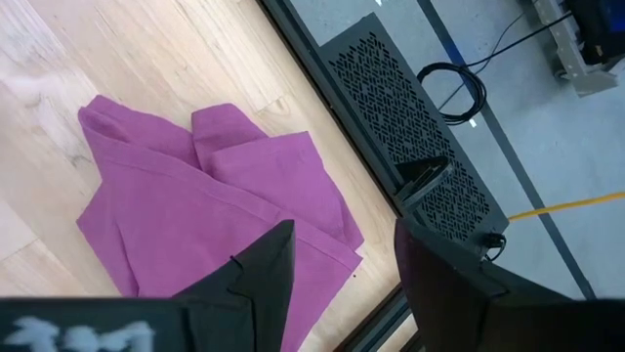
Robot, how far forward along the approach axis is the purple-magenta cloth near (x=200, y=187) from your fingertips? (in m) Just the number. 0.120
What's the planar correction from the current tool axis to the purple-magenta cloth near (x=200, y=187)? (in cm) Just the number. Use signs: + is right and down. [-9.5, 3.2]
